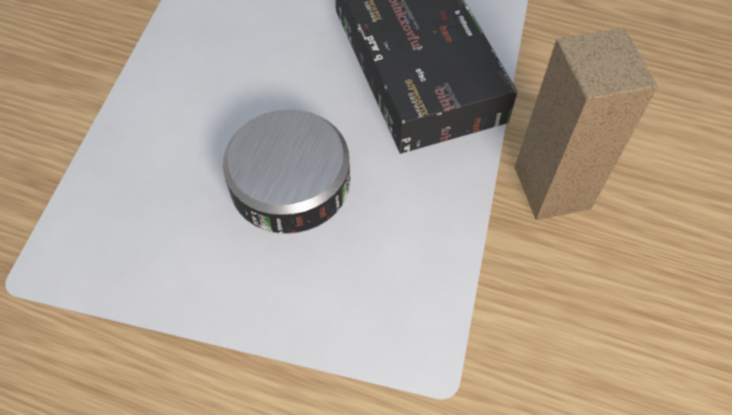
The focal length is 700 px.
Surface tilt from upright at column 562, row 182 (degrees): 0
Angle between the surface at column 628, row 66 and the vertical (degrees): 90
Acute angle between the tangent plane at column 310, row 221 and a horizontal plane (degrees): 90
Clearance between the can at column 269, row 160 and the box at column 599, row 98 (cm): 11.9
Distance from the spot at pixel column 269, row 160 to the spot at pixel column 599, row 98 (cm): 21.1
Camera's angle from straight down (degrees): 31
